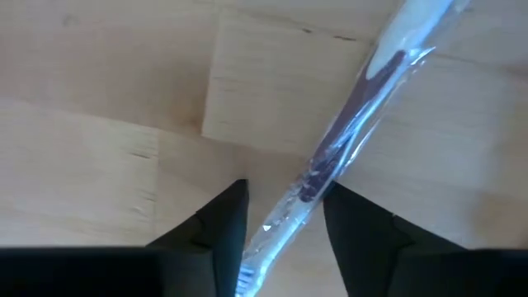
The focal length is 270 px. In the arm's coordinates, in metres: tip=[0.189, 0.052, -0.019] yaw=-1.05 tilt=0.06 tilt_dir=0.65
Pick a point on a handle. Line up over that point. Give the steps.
Handle: at (290, 212)
Where the gripper would land: (288, 192)
Offset right in the image ≈ 0.001 m
Offset up in the image ≈ -0.009 m
Image right, in the arm's axes = (cos(yaw), sin(yaw)) = (cos(-1.05), sin(-1.05)) = (0.498, -0.867)
Image up, in the arm's axes = (-sin(yaw), cos(yaw)) = (0.867, 0.498)
Move = offset right * image right + offset up * image up = 0.001 * (0.498, -0.867) + (-0.009) * (0.867, 0.498) = (-0.007, -0.005) m
Target = tip + move = (0.189, 0.052) + (-0.007, -0.005) = (0.182, 0.047) m
Distance to move = sqrt((-0.007)^2 + (-0.005)^2) = 0.009 m
Already lined up (within 0.02 m)? 0.009 < 0.02, so yes
